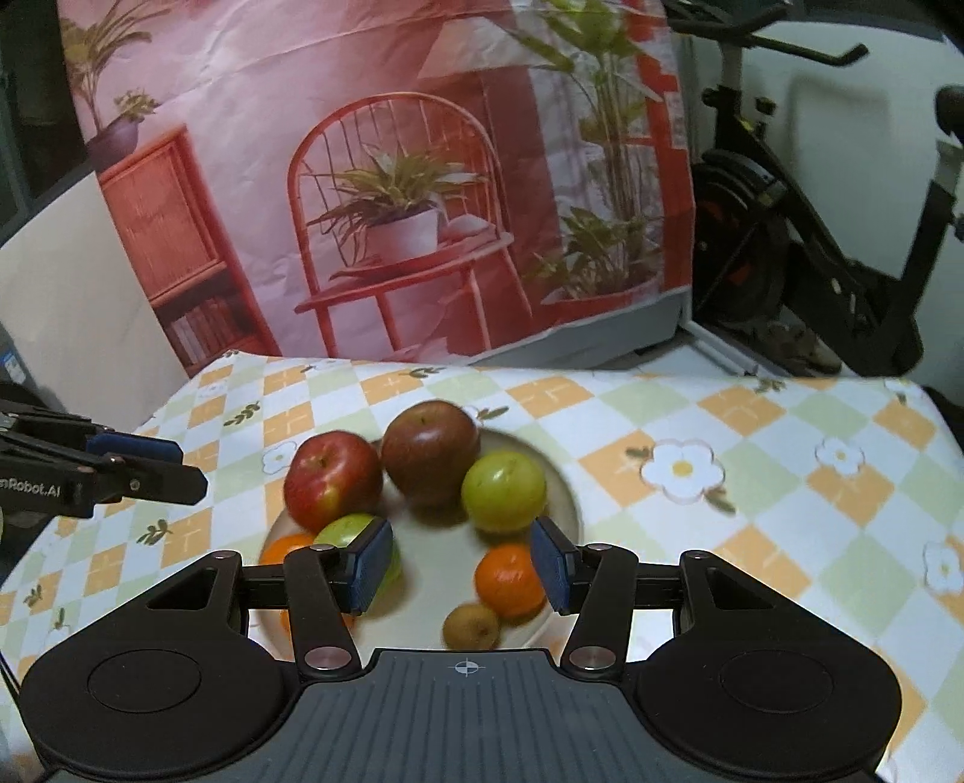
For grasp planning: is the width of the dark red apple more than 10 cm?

No.

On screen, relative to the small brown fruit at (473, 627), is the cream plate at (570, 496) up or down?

up

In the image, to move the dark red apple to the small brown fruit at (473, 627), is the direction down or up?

down

